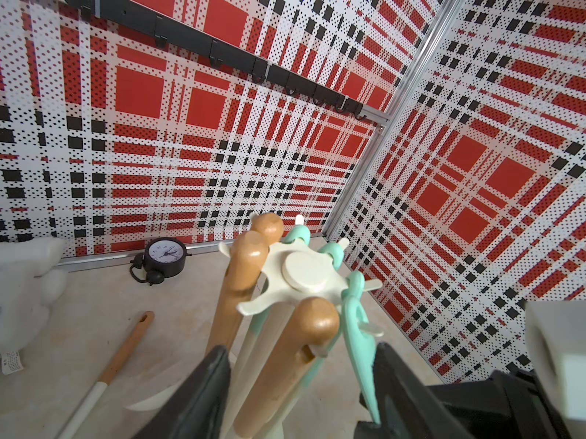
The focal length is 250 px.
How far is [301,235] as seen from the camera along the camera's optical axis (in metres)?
0.170

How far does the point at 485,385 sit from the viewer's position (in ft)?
0.479

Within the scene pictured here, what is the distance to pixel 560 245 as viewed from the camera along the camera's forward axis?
52.4cm

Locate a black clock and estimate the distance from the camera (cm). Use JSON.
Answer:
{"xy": [165, 256], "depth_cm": 57.6}

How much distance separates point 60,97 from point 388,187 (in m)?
0.812

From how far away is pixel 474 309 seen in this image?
0.655m

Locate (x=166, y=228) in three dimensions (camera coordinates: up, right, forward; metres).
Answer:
(-0.022, -0.327, 0.652)

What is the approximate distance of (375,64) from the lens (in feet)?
2.131

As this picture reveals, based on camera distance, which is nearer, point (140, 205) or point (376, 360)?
point (376, 360)

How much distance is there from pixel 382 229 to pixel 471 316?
0.336m

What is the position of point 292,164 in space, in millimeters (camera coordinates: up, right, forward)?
(154, -1, 728)

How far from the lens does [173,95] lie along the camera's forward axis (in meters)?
0.460

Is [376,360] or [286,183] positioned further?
[286,183]

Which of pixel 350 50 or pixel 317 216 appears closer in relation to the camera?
pixel 350 50

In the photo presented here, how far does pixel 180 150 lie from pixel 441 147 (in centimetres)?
68.9

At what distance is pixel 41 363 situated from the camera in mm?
386

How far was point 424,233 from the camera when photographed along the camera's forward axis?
0.743 meters

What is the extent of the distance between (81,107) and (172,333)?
1.313 feet
